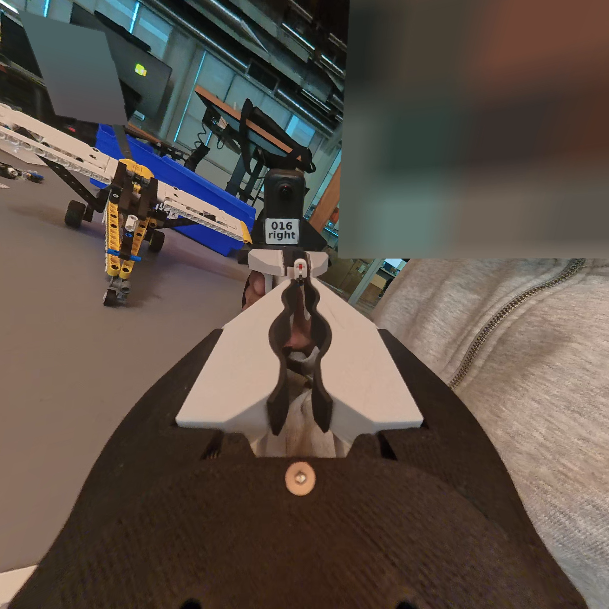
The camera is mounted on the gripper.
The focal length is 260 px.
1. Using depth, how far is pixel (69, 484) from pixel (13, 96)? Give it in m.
2.698 metres
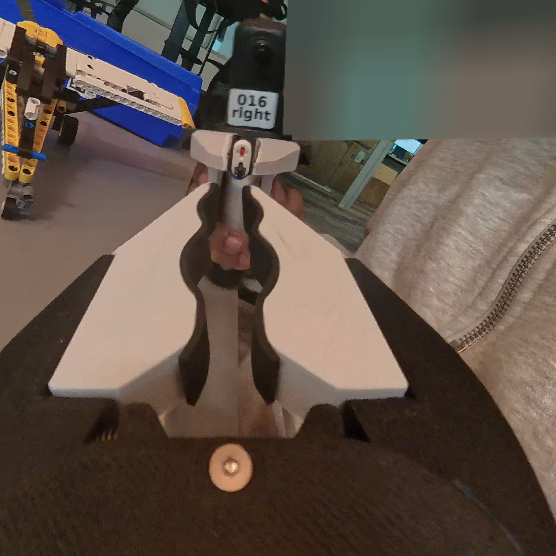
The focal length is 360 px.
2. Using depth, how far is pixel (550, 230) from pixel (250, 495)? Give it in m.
0.183 metres
